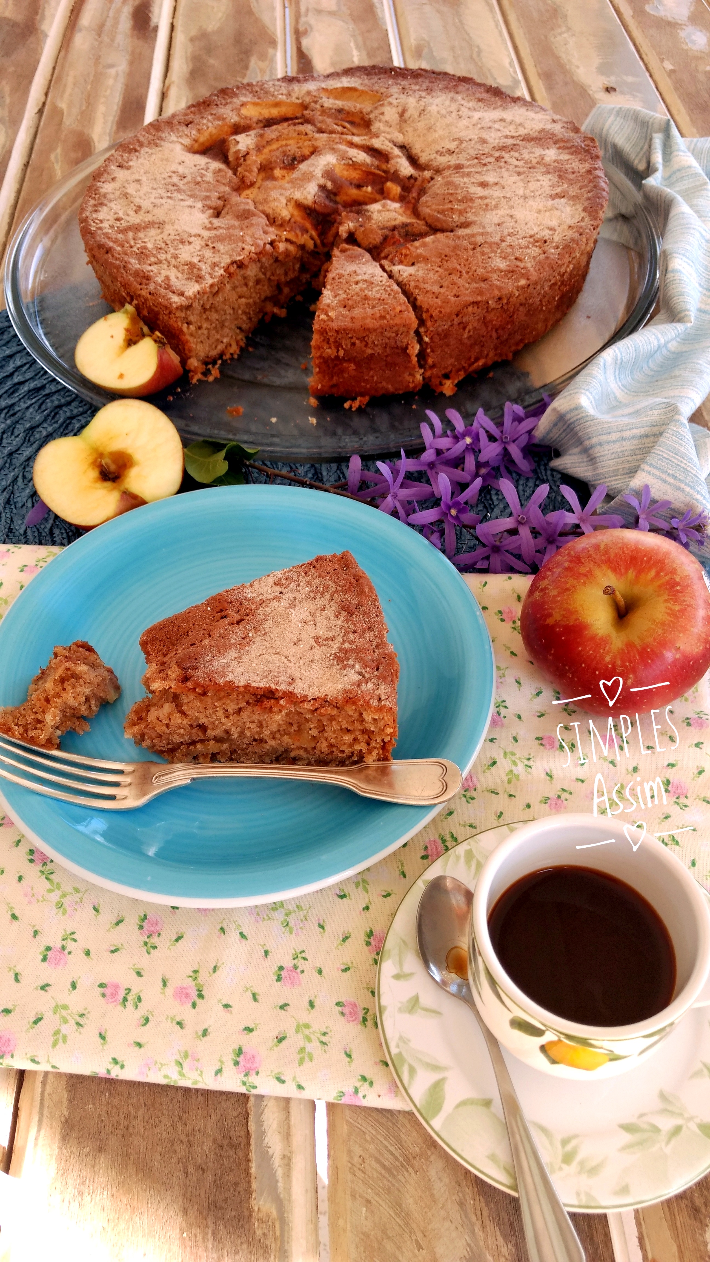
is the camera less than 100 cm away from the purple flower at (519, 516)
Yes
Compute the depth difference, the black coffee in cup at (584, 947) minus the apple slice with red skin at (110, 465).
My estimate is -16.7 cm.
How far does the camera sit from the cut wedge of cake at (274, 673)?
Depth: 35.3 cm.
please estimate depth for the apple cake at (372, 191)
Looks like 57.6 cm.
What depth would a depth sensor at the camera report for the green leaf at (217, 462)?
Roughly 45.2 cm.
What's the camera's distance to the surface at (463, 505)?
That's 43.9 cm.
